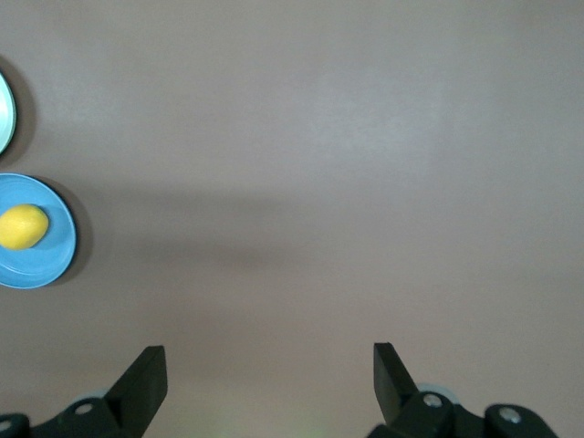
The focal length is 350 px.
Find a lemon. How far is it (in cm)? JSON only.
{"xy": [23, 227], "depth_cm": 55.8}
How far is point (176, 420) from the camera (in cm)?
67.1
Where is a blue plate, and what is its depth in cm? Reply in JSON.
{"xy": [50, 265], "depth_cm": 61.8}
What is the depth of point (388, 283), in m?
0.603
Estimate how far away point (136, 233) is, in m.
0.606
